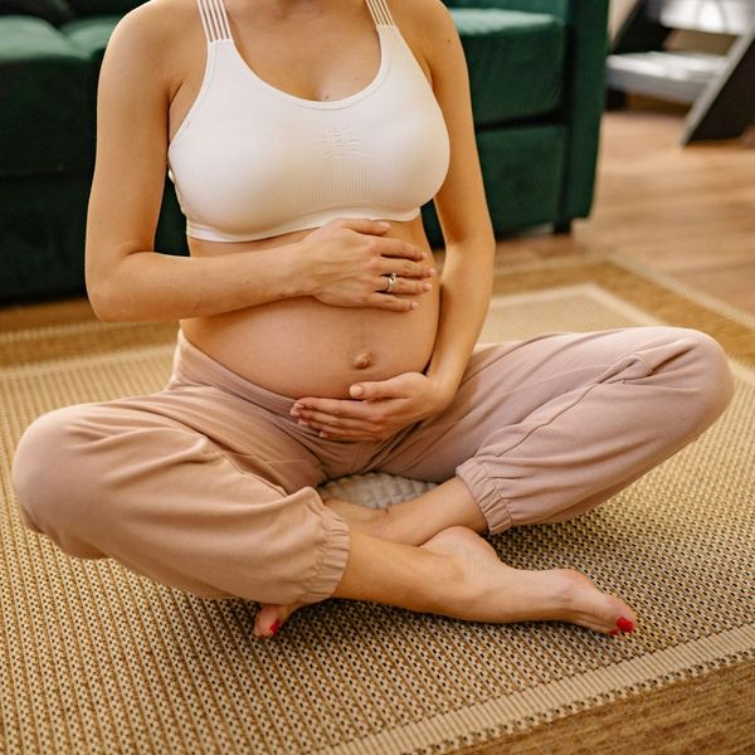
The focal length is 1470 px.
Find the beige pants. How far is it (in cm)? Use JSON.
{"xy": [264, 468], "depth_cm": 154.2}
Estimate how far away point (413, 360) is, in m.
1.591
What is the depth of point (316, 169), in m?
1.501
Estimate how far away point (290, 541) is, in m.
1.410
